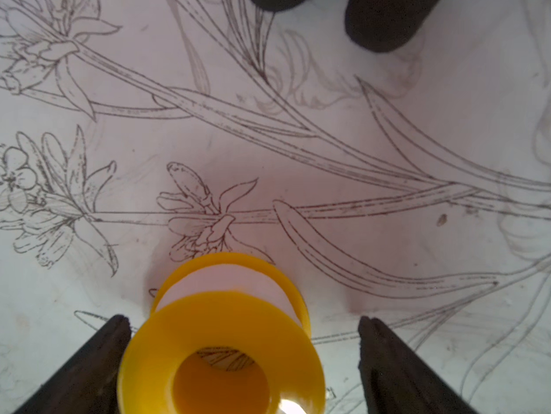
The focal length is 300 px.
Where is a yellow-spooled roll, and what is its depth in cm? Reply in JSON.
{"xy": [227, 302], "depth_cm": 7.8}
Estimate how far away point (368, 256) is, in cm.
10.3
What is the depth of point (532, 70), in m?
0.09
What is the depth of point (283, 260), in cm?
10.4
